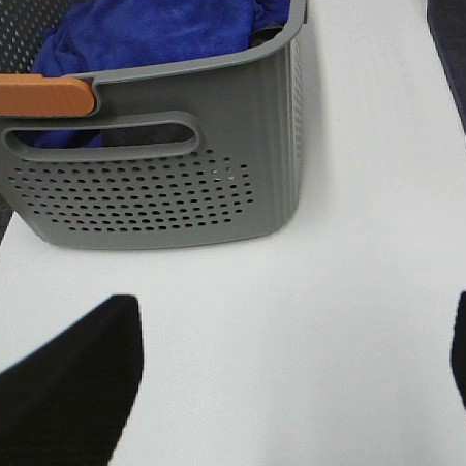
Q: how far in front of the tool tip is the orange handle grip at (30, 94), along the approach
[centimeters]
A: The orange handle grip at (30, 94): 18.5cm.
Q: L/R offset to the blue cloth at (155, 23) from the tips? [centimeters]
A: Approximately 12.3cm to the left.
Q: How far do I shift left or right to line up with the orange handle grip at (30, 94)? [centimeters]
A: Something like 14.4cm to the left.
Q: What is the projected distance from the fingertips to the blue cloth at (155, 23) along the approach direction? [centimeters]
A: Still 39.3cm.
